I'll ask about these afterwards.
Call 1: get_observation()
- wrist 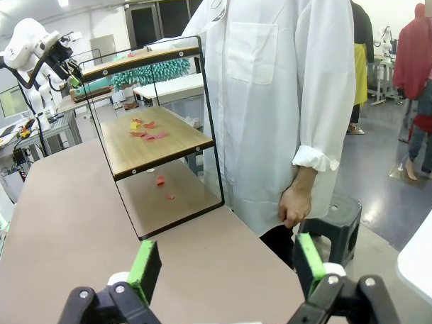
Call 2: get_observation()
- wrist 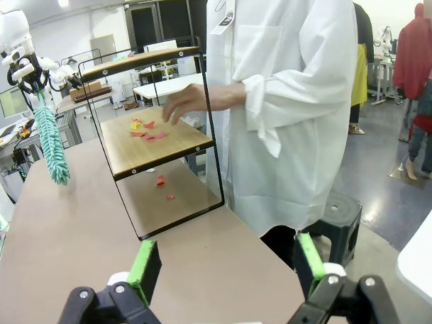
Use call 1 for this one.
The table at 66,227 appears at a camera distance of 56.3 cm.
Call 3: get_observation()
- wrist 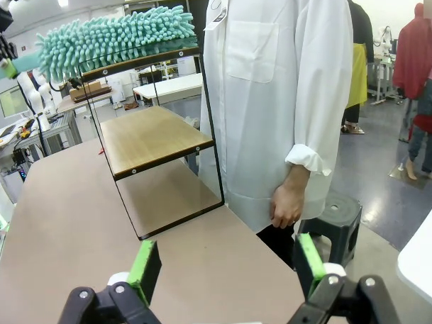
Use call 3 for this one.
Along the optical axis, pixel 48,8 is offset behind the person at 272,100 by 346.0 cm.
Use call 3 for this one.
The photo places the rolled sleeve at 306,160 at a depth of 51.8 cm.
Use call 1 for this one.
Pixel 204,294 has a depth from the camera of 37.5 cm.
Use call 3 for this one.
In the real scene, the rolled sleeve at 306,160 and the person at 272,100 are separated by 14.8 cm, point to point.
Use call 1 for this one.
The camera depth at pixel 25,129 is 213.7 cm.
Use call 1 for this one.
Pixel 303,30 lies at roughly 44.9 cm from the camera.
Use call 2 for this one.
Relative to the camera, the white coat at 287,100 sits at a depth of 44.9 cm.
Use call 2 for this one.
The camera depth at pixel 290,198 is 59.1 cm.
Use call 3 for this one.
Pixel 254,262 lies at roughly 42.2 cm from the camera.
